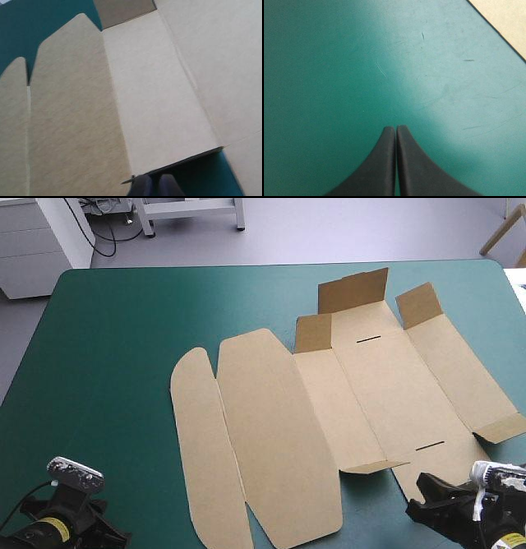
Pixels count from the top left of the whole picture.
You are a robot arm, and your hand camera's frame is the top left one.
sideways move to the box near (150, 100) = left 0.1 cm
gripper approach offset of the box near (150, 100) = 24.0 cm
